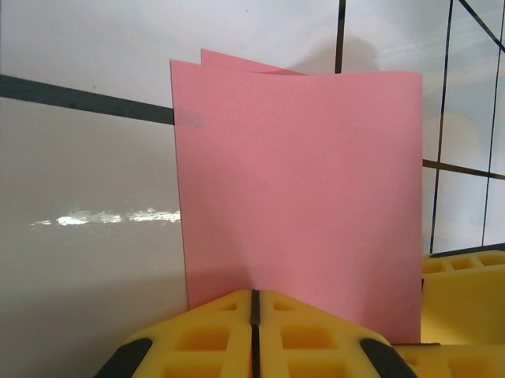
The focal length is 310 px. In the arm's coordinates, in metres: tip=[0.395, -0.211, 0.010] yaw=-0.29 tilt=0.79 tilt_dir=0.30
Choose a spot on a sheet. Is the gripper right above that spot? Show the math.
Sheet: pixel (300, 181)
Going straight down, the gripper lands at: (248, 300)
Error right in the image ~ 0.020 m
Error up in the image ~ 0.036 m
Image right, in the arm's axes = (cos(yaw), sin(yaw)) = (cos(-0.29), sin(-0.29)) = (0.958, -0.286)
Image up, in the arm's axes = (-sin(yaw), cos(yaw)) = (0.286, 0.958)
Move = error right * image right + error up * image up = 0.020 * (0.958, -0.286) + 0.036 * (0.286, 0.958) = (0.029, 0.029) m
Target = tip + move = (0.395, -0.211) + (0.029, 0.029) = (0.424, -0.182) m
Length of the move = sqrt(0.029**2 + 0.029**2) = 0.041 m
Lined up (within 0.02 m)? 0.041 >= 0.02, so no
